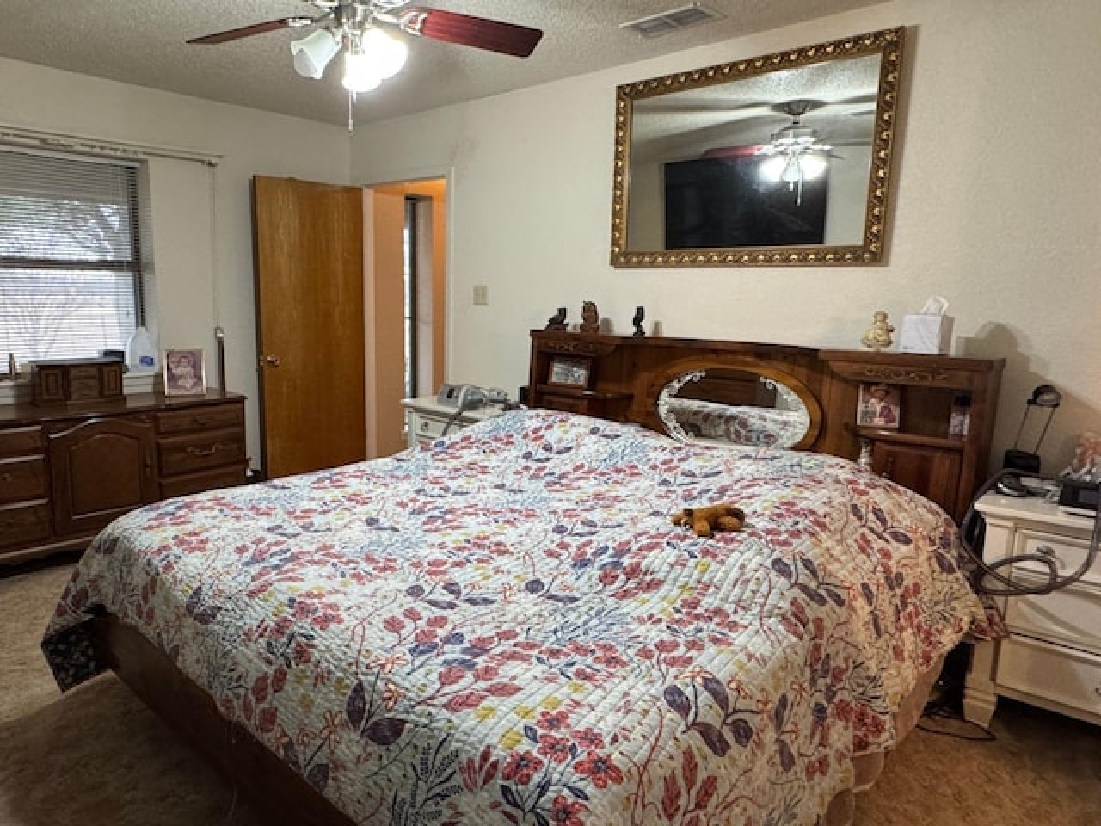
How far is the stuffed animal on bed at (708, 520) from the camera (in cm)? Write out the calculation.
Endpoints: (673, 524), (746, 516)
Real span ≈ 19.0 cm
Span in pixels = sqrt((746 - 673)^2 + (524 - 516)^2) = 73 px
Focal length ≈ 700 px
Depth = focal length * real span / span in pixels = 700 * 19.0 / 73 = 182.2 cm
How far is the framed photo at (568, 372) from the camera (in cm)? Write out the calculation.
Endpoints: (548, 372), (589, 372)
Real span ≈ 18.8 cm
Span in pixels = 589 - 548 = 41 px
Depth = focal length * real span / span in pixels = 700 * 18.8 / 41 = 321.0 cm
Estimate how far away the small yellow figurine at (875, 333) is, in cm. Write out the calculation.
Endpoints: (879, 310), (879, 350)
Real span ≈ 13.6 cm
Span in pixels = 350 - 310 = 40 px
Depth = focal length * real span / span in pixels = 700 * 13.6 / 40 = 238.0 cm
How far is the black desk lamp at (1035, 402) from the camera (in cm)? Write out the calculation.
Endpoints: (1045, 384), (1019, 473)
Real span ≈ 29.3 cm
Span in pixels = sqrt((1045 - 1019)^2 + (473 - 384)^2) = 93 px
Depth = focal length * real span / span in pixels = 700 * 29.3 / 93 = 220.5 cm
